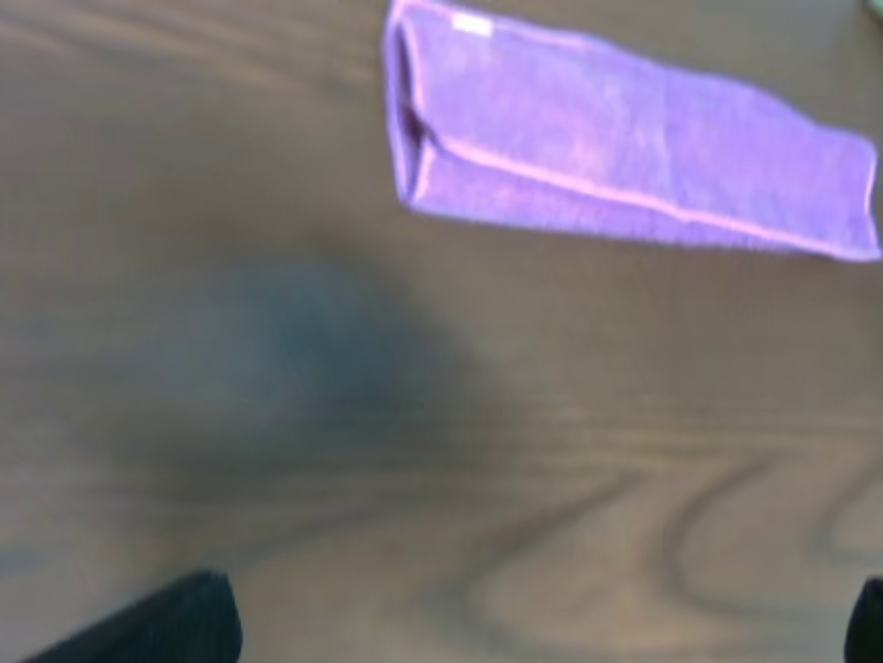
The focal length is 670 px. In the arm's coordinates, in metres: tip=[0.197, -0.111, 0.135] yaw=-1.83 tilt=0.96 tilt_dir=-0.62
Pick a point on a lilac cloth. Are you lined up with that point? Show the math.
Lilac cloth: pixel (560, 136)
Spot straight below the gripper: (328, 640)
Gap right in the picture ~ 0.063 m
Gap up in the picture ~ 0.200 m
Picture right, in the arm's axes = (cos(yaw), sin(yaw)) = (cos(-1.83), sin(-1.83)) = (-0.256, -0.967)
Picture up, in the arm's axes = (-sin(yaw), cos(yaw)) = (0.967, -0.256)
Move = gap right * picture right + gap up * picture up = 0.063 * (-0.256, -0.967) + 0.200 * (0.967, -0.256) = (0.177, -0.112) m
New position = tip + move = (0.197, -0.111) + (0.177, -0.112) = (0.374, -0.223) m
Length of the move = sqrt(0.177**2 + (-0.112)**2) = 0.209 m
Lined up (within 0.02 m)? 0.209 >= 0.02, so no
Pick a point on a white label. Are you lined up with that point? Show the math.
White label: pixel (482, 29)
Spot straight below the gripper: (328, 640)
Gap right in the picture ~ 0.024 m
Gap up in the picture ~ 0.242 m
Picture right, in the arm's axes = (cos(yaw), sin(yaw)) = (cos(-1.83), sin(-1.83)) = (-0.256, -0.967)
Picture up, in the arm's axes = (-sin(yaw), cos(yaw)) = (0.967, -0.256)
Move = gap right * picture right + gap up * picture up = 0.024 * (-0.256, -0.967) + 0.242 * (0.967, -0.256) = (0.228, -0.085) m
New position = tip + move = (0.197, -0.111) + (0.228, -0.085) = (0.425, -0.196) m
Length of the move = sqrt(0.228**2 + (-0.085)**2) = 0.243 m
Lined up (within 0.02 m)? 0.243 >= 0.02, so no
